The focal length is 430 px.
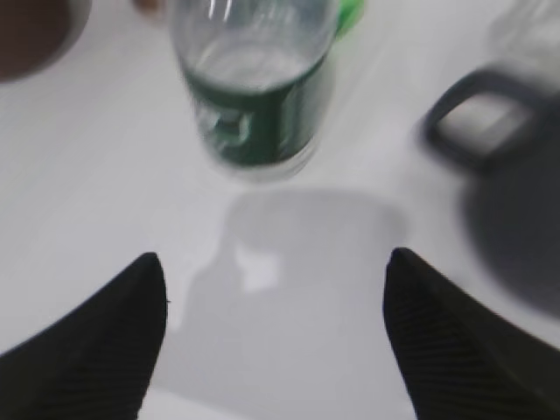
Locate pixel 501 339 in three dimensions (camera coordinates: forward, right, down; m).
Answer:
(0.075, 0.038, 0.025)

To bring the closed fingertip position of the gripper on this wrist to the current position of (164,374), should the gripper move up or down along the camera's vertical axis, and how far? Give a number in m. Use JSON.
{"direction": "down", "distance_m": 0.032}

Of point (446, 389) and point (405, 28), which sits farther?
point (405, 28)

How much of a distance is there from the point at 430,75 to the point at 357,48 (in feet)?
0.100

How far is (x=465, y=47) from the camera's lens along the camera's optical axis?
0.167 meters

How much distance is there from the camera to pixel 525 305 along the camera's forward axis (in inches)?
5.33

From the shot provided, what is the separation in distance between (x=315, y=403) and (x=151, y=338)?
0.184ft

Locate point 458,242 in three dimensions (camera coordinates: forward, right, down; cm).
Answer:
(14.3, 5.8, 1.6)

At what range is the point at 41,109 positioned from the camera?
0.571 feet

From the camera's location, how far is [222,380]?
0.448 feet

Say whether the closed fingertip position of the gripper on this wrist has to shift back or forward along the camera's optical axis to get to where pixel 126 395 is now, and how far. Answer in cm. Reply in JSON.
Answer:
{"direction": "back", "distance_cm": 2.7}

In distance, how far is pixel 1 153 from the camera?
6.68 inches

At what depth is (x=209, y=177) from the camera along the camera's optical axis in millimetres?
157

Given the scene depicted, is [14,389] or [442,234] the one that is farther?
[442,234]

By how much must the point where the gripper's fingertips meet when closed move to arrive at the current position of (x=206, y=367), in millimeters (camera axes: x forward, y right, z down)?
(17, -23, 30)

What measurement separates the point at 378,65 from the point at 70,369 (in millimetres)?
145

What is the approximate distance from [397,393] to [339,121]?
0.307 ft

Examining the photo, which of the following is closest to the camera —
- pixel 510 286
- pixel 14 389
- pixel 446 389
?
pixel 14 389

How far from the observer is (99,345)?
0.265ft

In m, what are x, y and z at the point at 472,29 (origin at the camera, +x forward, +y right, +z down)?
(0.170, 0.074, -0.065)

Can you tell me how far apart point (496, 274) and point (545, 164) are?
0.042 meters

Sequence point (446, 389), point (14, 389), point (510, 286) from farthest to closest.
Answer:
1. point (510, 286)
2. point (446, 389)
3. point (14, 389)

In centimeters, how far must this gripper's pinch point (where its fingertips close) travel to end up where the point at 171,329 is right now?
4.5

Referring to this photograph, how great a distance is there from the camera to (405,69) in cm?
16.6

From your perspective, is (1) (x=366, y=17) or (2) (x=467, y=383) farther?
(1) (x=366, y=17)

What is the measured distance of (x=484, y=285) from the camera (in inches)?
5.43

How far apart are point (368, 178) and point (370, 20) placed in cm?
7.0
